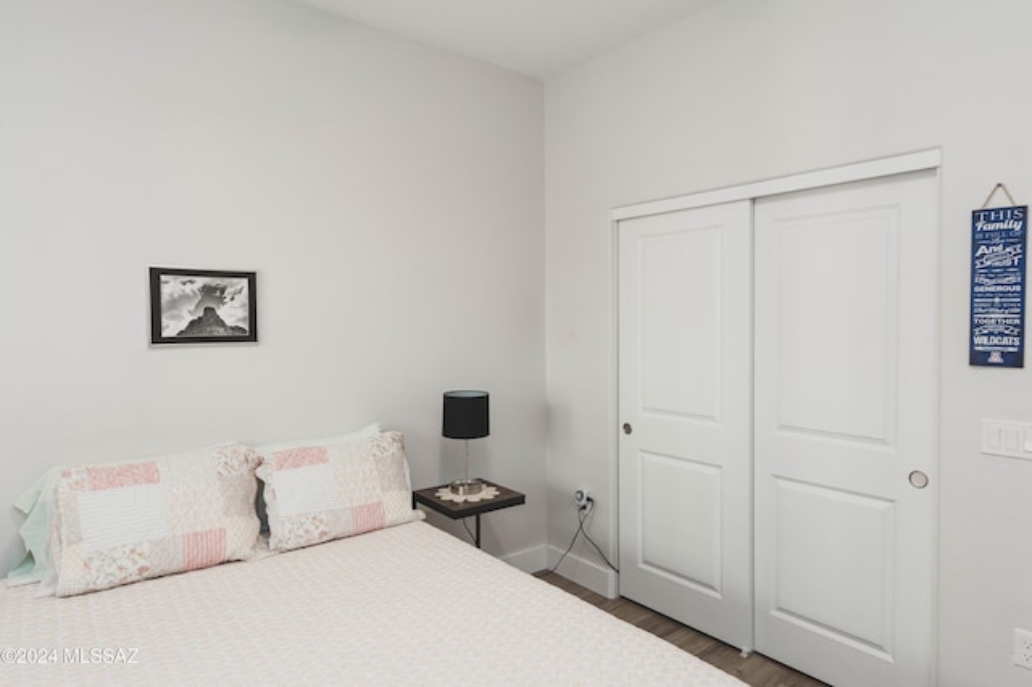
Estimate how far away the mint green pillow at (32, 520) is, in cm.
213.3
